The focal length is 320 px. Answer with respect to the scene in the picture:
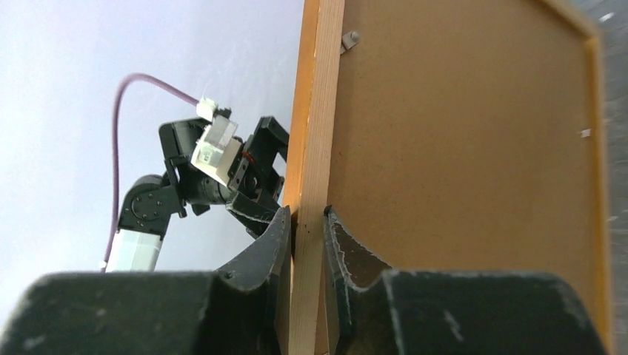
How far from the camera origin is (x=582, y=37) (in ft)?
1.009

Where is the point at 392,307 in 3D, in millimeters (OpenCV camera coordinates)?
(8, 13, 33)

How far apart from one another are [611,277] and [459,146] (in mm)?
220

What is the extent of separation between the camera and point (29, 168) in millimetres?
612

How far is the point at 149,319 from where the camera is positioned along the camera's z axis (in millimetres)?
31

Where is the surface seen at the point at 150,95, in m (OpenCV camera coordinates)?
(-0.338, -0.174, 0.666)

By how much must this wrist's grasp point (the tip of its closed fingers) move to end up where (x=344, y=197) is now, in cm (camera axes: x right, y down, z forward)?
(1.9, -0.7, 2.2)

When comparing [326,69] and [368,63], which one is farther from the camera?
[368,63]

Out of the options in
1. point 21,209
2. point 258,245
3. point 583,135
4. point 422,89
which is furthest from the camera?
point 21,209

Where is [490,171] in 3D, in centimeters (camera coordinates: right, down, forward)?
(12.9, -0.5, 23.1)

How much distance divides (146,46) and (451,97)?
2.114 ft

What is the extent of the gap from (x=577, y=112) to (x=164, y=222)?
1.527 feet

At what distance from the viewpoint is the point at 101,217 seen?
0.676 metres

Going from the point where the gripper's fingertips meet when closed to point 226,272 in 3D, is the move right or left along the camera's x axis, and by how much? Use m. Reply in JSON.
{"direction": "left", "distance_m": 0.018}

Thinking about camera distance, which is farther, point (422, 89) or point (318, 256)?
point (422, 89)

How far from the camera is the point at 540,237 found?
0.253 m

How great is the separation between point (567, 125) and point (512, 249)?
0.136 meters

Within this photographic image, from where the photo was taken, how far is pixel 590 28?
0.307 m

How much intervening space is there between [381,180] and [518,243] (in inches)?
5.43

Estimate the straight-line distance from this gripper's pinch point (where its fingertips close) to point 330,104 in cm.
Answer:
5.3

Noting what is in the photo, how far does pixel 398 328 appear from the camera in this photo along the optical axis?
0.032m

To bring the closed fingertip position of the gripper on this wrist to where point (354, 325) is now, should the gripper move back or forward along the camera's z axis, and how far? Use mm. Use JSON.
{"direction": "back", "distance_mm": 96}

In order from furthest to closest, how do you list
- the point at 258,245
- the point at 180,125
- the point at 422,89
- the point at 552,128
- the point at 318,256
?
the point at 180,125, the point at 552,128, the point at 422,89, the point at 318,256, the point at 258,245

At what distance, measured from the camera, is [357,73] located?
0.181 meters

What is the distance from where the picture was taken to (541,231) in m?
0.255

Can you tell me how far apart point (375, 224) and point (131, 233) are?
1.124ft

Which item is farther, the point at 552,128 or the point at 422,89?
the point at 552,128
